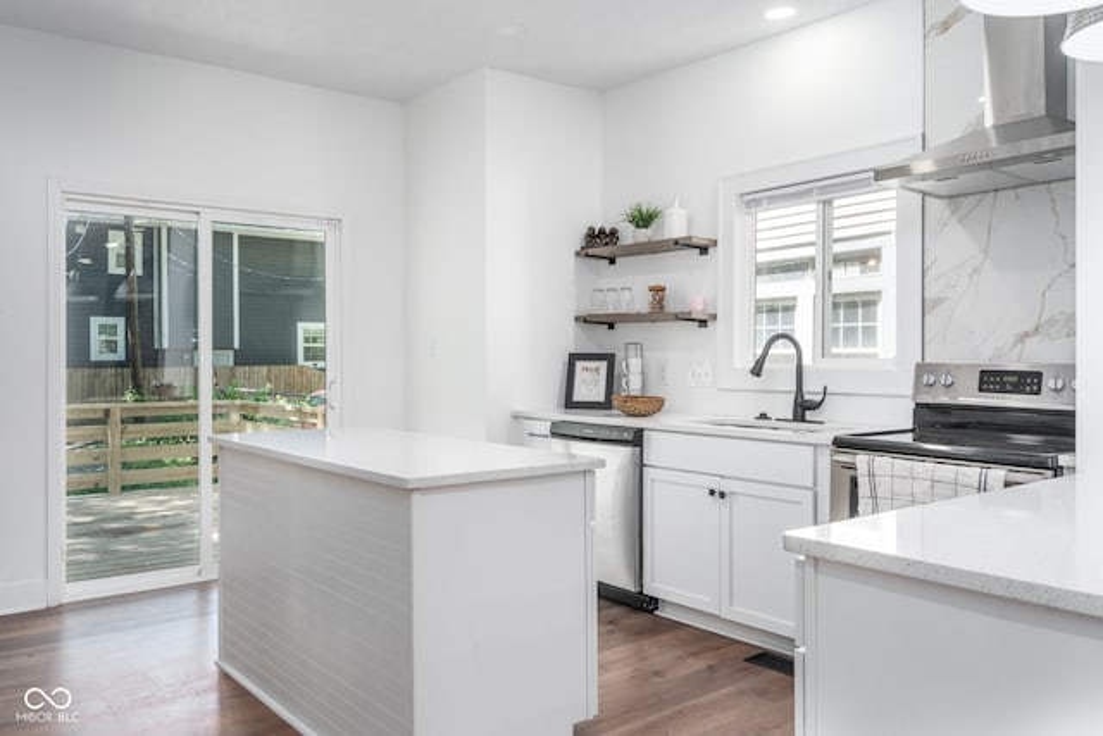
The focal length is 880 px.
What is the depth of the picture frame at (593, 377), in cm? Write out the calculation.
Edge pixels: (590, 353), (590, 409)
Real span ~ 31.4 cm
Span in the image = 409 - 353 = 56 px
Distance = focal length * real span / span in the image = 880 * 31.4 / 56 = 493.4 cm
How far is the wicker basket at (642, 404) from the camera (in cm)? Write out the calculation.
Edge pixels: (613, 405), (664, 406)
Real span ~ 24.8 cm
Span in the image = sqrt((664 - 613)**2 + (406 - 405)**2) = 51 px
Distance = focal length * real span / span in the image = 880 * 24.8 / 51 = 427.9 cm
